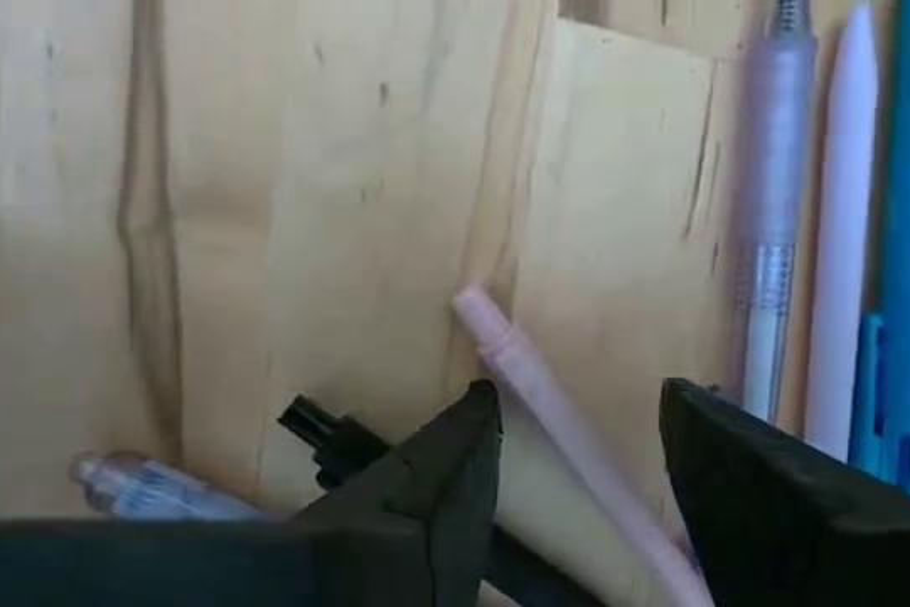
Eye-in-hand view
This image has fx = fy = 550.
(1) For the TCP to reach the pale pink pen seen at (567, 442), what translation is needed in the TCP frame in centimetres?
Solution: left: 0.2 centimeters; down: 0.8 centimeters; back: 0.3 centimeters
